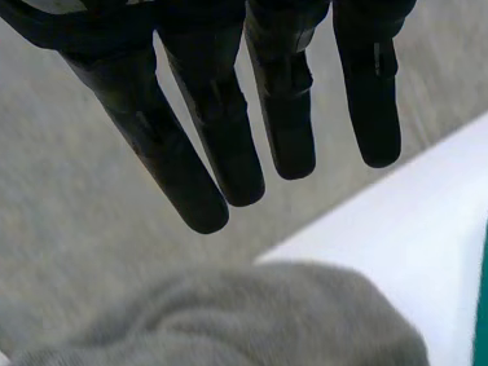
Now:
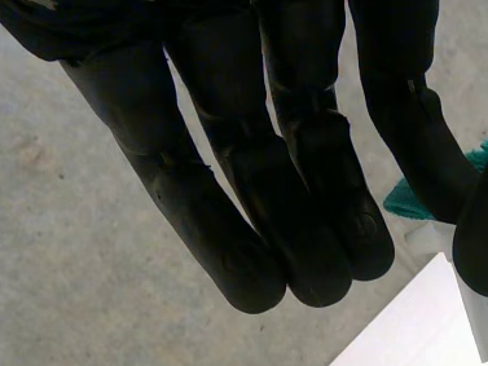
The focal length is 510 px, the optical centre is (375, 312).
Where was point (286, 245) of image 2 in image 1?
moved
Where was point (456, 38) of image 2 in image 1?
out of view
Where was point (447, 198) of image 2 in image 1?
moved
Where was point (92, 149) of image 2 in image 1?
out of view
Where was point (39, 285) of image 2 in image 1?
[16, 47]
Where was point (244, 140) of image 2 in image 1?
moved
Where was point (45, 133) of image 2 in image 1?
out of view
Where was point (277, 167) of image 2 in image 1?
moved
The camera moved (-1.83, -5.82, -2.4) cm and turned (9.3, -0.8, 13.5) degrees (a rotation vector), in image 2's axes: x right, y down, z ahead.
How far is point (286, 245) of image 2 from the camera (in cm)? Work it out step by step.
In image 1: it moved, so can't triangulate
Estimated depth ≈ 12.2 cm
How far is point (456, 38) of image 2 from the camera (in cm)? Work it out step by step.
In image 1: out of view, so can't triangulate
Estimated depth ≈ 70.5 cm
